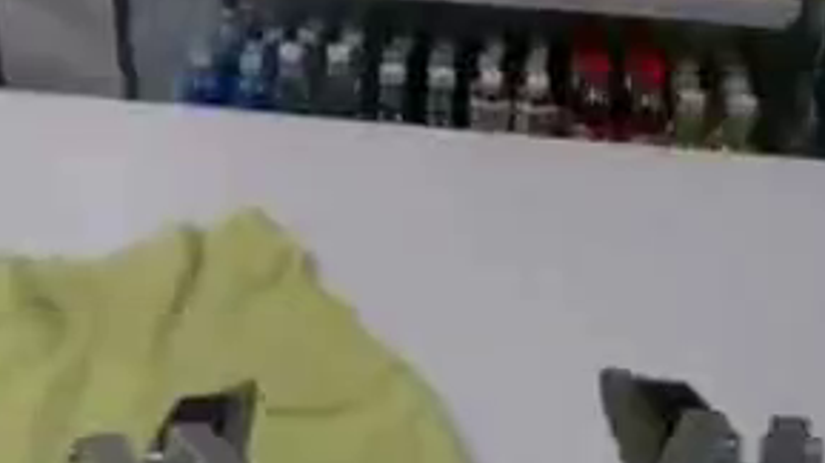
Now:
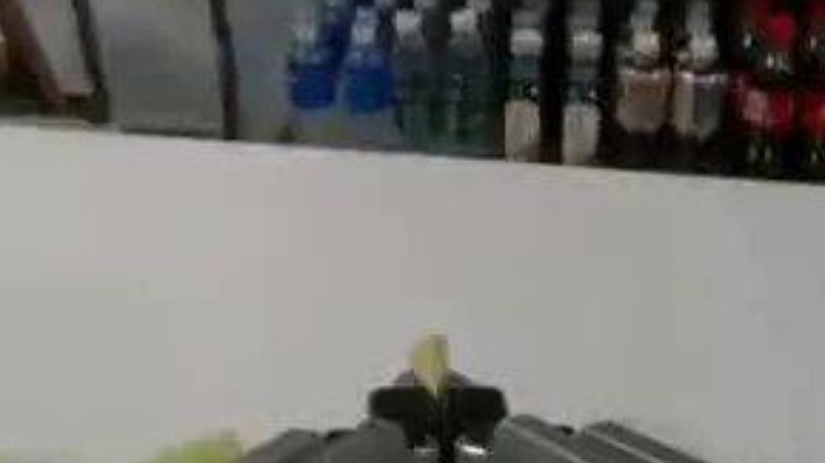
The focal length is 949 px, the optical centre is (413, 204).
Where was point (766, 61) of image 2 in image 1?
[589, 96]
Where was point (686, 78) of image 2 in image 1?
[524, 108]
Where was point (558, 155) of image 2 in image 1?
hidden
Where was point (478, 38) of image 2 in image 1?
[351, 69]
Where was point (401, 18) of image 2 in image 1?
[285, 49]
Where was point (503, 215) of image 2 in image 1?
[327, 149]
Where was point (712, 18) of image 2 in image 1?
[547, 60]
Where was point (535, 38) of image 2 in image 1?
[399, 70]
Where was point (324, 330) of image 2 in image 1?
[197, 205]
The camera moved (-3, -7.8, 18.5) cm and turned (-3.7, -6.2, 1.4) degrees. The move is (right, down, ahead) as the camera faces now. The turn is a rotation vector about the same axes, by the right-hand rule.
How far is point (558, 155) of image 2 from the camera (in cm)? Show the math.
In image 1: hidden, so can't triangulate
Estimated depth ≈ 124.6 cm
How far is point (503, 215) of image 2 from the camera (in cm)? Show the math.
In image 1: (327, 149)
Lens distortion: small
With the camera's turn undone = (327, 149) rotated by (3.7, 6.2, -1.4) degrees = (428, 88)
Disparity in y = 88 - 215 = -127 px
Pixels from centre = 88 - 204 = -116 px
Depth = (focal length * move down - pixels from centre * move ahead) / disparity = (949 * (-7.8) - (-116) * 18.5) / (-127) = (-7402.2 - (-2146)) / (-127) = -5256.2 / (-127) = 41.4 cm
